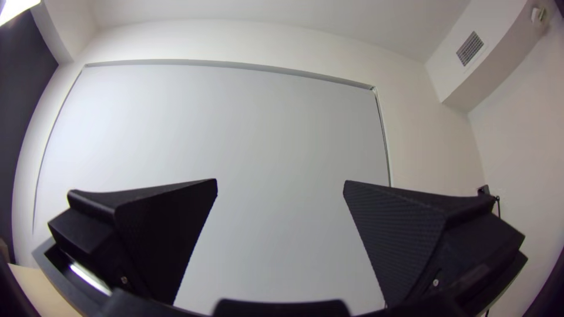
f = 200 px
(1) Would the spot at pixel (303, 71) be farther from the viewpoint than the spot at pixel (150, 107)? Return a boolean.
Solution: True
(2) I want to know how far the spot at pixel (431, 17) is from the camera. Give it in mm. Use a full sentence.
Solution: The spot at pixel (431, 17) appears at a camera distance of 753 millimeters.
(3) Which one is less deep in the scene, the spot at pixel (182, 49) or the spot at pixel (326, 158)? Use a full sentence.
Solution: Depth-wise, of the spot at pixel (182, 49) and the spot at pixel (326, 158), the nearer is the spot at pixel (326, 158).
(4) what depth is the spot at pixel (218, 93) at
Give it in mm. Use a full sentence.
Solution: The spot at pixel (218, 93) appears at a camera distance of 760 millimeters.
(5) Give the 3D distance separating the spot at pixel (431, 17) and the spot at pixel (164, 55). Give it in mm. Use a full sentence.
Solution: The real-world distance between the spot at pixel (431, 17) and the spot at pixel (164, 55) is approximately 1432 millimeters.
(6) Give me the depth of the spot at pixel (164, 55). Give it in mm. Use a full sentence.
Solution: Along the camera's viewing axis, the spot at pixel (164, 55) is 791 millimeters out.
